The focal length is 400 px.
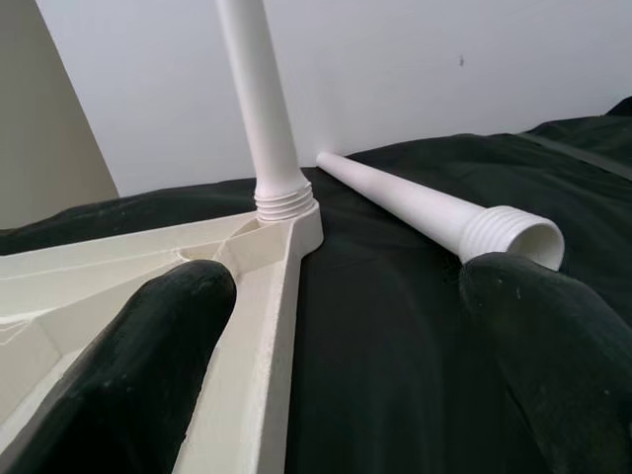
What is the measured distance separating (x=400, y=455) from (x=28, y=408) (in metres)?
0.208

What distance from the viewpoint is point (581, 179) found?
368mm

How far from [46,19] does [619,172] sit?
0.706 metres

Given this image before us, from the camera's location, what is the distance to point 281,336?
19.1 cm

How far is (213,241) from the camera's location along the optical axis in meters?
0.318

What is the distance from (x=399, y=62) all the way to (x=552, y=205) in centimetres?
27.6

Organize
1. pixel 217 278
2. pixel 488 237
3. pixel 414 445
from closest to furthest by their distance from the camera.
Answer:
pixel 217 278 → pixel 414 445 → pixel 488 237

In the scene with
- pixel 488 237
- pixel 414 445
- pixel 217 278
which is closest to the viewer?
pixel 217 278

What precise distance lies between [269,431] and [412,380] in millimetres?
67

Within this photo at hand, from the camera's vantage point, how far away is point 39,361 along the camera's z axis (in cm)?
24.5

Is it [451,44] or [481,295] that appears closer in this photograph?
[481,295]

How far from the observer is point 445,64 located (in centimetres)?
49.3

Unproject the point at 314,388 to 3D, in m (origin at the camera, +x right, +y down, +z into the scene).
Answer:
(-0.001, 0.072, 0.179)

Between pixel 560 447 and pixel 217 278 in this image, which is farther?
pixel 217 278

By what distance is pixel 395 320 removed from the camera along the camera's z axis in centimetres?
21.6

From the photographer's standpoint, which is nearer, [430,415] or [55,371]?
[430,415]

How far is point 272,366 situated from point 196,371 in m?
0.095

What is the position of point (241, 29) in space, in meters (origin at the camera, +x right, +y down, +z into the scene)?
(-0.052, -0.140, 0.277)

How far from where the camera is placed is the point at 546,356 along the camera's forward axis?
6.9 centimetres

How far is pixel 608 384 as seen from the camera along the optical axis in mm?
58

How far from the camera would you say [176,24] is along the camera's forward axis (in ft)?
1.657

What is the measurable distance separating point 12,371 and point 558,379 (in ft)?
0.915

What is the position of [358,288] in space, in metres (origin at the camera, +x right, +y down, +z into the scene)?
(0.028, 0.038, 0.256)
